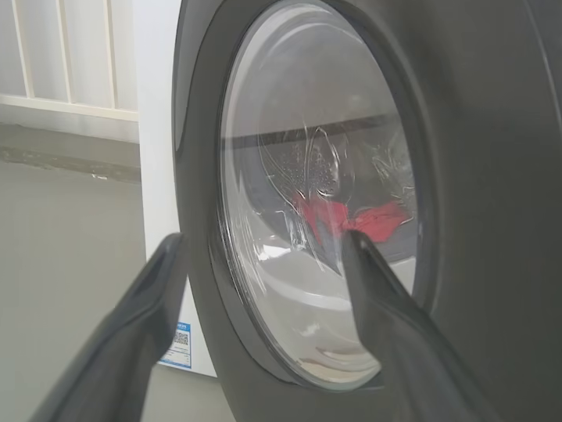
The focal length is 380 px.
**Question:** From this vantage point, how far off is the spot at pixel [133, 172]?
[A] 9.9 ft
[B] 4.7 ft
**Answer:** B

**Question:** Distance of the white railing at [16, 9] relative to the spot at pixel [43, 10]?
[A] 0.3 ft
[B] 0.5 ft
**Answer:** A

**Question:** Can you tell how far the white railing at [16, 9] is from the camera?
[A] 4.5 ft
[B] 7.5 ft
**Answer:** A

